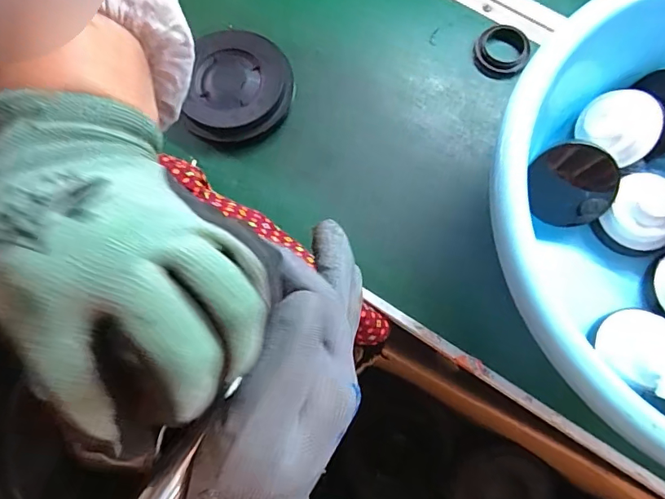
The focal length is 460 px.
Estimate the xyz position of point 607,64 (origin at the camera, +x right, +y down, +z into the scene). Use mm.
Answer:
(243, -163, 390)

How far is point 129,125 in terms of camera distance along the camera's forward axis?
0.209m

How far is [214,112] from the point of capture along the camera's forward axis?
17.61 inches

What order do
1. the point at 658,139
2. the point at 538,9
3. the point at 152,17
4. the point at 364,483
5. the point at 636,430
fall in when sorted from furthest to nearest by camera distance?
the point at 364,483
the point at 538,9
the point at 658,139
the point at 636,430
the point at 152,17

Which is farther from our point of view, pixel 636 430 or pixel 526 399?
pixel 526 399

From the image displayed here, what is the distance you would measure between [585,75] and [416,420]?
437 mm

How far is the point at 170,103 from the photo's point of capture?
0.270 m

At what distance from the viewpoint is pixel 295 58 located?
48.2 cm

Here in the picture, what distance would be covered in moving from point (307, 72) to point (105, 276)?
0.385m

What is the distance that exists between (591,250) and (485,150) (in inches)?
5.46

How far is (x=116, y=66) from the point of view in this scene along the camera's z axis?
216 millimetres

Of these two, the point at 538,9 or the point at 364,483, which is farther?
the point at 364,483

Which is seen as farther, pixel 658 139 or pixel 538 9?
pixel 538 9

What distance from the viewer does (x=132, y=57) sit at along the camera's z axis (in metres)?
0.226

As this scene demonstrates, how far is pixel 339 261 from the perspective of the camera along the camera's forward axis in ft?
0.854

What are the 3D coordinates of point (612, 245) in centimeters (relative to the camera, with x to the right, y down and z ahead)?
(25.6, -0.3, 40.0)

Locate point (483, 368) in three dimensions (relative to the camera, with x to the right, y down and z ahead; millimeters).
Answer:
(136, 107, 397)

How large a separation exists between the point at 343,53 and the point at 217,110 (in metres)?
0.147

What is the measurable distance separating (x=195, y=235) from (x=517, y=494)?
553 millimetres

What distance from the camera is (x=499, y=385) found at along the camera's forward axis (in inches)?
15.57

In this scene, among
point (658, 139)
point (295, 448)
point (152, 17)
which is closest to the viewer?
point (295, 448)

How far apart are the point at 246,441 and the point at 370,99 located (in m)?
0.375

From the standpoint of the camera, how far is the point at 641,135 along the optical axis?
0.380 meters
